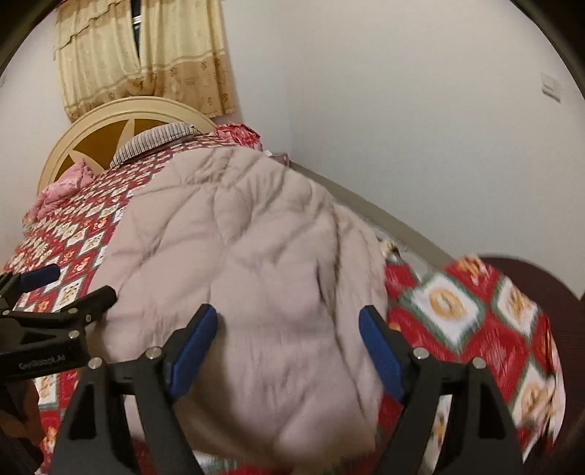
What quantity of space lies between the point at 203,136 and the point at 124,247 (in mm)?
1540

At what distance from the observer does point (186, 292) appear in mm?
123

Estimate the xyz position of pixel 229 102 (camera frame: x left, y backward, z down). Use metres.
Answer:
(0.458, -1.513, -1.194)

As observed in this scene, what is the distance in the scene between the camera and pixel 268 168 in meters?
0.203

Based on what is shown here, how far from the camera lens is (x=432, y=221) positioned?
92.3 cm

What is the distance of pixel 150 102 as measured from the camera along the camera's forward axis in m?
1.219

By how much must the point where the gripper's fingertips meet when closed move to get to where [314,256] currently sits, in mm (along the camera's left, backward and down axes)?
(-19, -19, -30)

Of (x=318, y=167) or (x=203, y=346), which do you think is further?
(x=318, y=167)

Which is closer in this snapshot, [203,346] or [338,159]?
[203,346]

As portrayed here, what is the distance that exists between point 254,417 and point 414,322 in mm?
165

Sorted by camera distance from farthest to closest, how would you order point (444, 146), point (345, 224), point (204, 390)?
point (444, 146), point (345, 224), point (204, 390)

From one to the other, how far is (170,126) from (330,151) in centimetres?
113.8

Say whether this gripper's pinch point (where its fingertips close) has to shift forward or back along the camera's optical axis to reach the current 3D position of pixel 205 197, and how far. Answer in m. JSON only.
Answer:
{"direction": "forward", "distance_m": 0.047}

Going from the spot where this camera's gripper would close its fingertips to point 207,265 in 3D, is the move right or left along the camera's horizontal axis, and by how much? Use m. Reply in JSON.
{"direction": "left", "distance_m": 0.051}

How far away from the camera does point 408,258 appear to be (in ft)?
3.617

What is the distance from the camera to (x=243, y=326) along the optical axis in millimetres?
108

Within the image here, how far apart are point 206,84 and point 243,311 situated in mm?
1917

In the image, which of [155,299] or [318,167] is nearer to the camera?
[155,299]

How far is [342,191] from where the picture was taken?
5.108 ft

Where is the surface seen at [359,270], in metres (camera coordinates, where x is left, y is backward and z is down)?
(-0.059, -0.168, 0.018)

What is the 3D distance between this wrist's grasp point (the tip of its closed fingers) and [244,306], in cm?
2.7

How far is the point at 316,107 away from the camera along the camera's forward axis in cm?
136.5

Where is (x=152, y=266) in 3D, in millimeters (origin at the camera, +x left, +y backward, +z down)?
(96, -141, 14)

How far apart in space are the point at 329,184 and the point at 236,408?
172.4cm

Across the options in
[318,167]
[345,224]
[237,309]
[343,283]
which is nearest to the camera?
[237,309]

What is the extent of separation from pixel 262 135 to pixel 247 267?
6.568ft

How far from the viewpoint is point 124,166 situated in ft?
3.792
